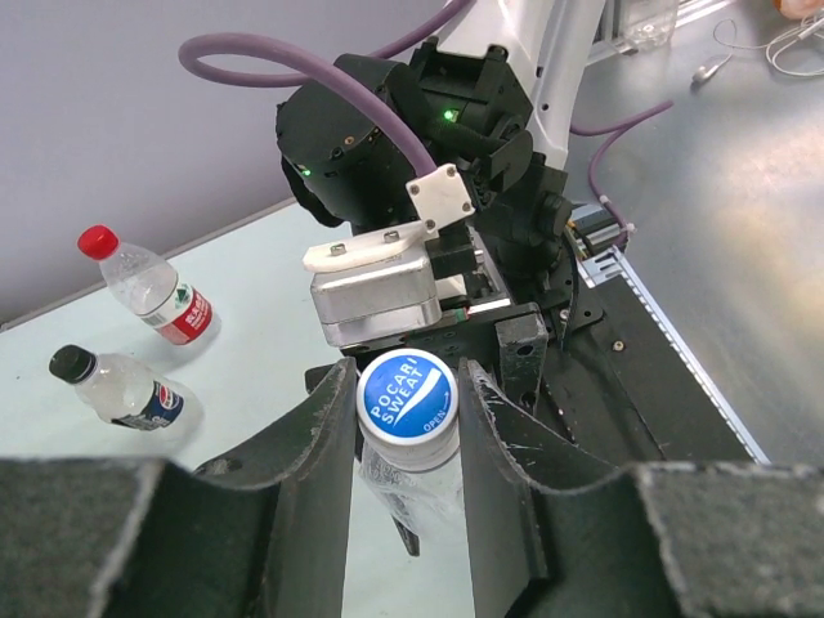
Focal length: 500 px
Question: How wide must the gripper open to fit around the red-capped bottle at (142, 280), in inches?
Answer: 2.3 inches

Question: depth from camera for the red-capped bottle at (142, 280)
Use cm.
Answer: 51.0 centimeters

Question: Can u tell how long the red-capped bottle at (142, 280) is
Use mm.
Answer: 170 millimeters

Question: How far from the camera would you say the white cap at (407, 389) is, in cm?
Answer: 14.1 centimeters

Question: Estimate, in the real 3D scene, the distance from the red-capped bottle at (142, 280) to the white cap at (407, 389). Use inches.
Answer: 18.3 inches

